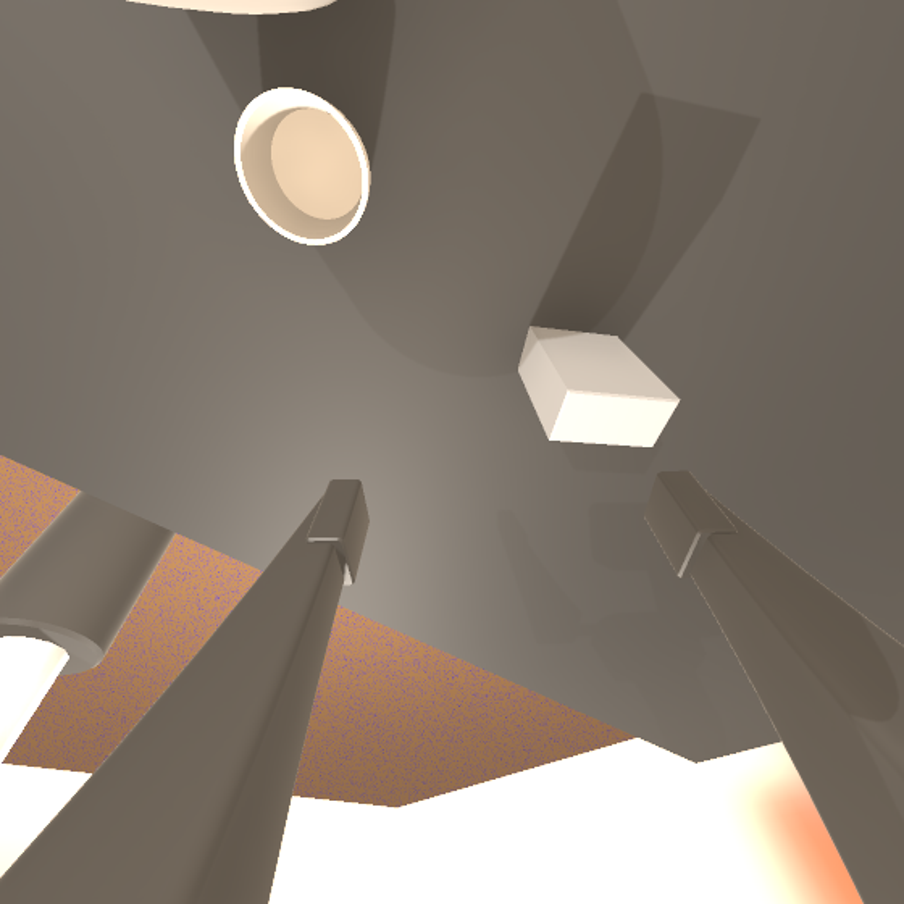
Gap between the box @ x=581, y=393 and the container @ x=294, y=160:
84 millimeters
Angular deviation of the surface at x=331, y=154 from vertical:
90°
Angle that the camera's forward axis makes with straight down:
40°
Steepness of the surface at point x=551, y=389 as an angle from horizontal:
90°
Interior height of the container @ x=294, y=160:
26 millimeters
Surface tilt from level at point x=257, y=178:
87°
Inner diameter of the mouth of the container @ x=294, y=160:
35 millimeters
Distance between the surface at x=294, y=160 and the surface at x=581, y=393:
129 millimeters
